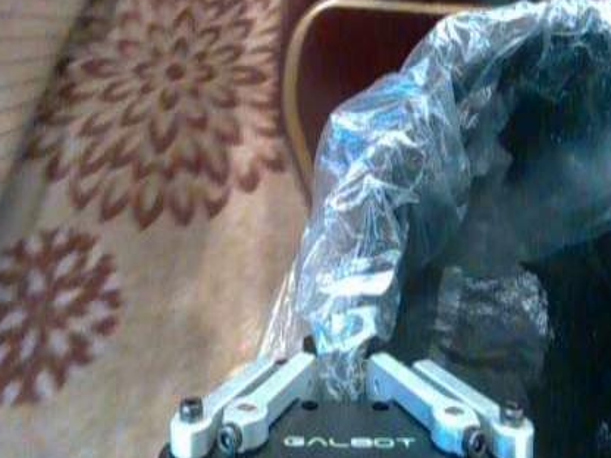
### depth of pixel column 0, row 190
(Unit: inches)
~28.1 in

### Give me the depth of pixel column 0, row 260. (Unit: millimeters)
~725 mm

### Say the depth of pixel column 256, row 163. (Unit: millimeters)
~851 mm

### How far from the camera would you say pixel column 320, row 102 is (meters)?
~0.410 m

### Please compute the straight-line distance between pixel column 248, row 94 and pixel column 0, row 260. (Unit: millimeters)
~471 mm

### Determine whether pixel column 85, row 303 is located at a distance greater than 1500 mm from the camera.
no

